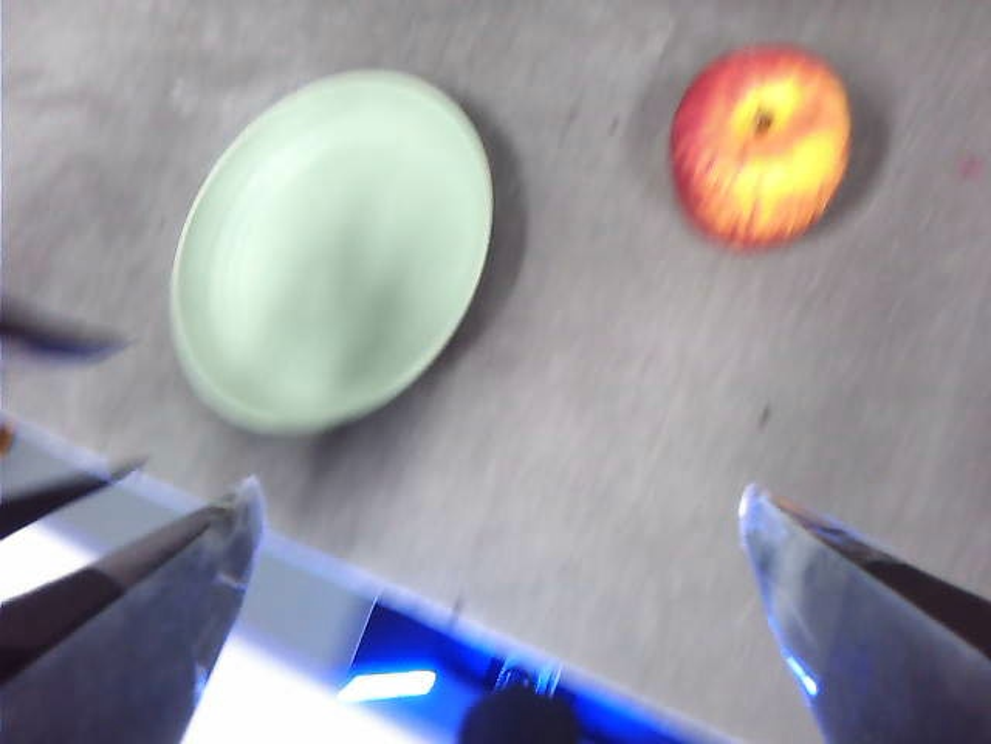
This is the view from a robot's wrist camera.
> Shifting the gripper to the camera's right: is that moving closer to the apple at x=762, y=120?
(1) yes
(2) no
1
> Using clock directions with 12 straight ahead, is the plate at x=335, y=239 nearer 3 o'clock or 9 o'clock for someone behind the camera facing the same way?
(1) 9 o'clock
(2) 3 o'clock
1
